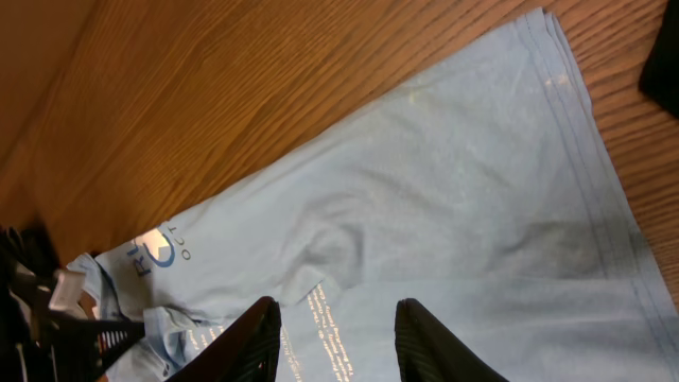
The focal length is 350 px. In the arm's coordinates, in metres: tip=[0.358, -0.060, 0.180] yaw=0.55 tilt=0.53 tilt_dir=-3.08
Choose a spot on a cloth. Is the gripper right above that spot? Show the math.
Cloth: at (447, 205)
Spot straight below the gripper: (452, 196)
Offset right in the image ≈ -0.004 m
Offset up in the image ≈ -0.007 m
Image right, in the arm's axes = (cos(yaw), sin(yaw)) = (cos(0.55), sin(0.55)) = (0.853, 0.523)
Image up, in the arm's axes = (-sin(yaw), cos(yaw)) = (-0.523, 0.853)
Move = offset right × image right + offset up × image up = -0.004 × (0.853, 0.523) + (-0.007) × (-0.523, 0.853) = (0.000, -0.008) m
Target = tip + move = (0.358, -0.060) + (0.000, -0.008) = (0.358, -0.068) m
Distance to move = √(0.000² + (-0.008)²) = 0.008 m
Lined up (within 0.02 m)? 0.008 < 0.02, so yes
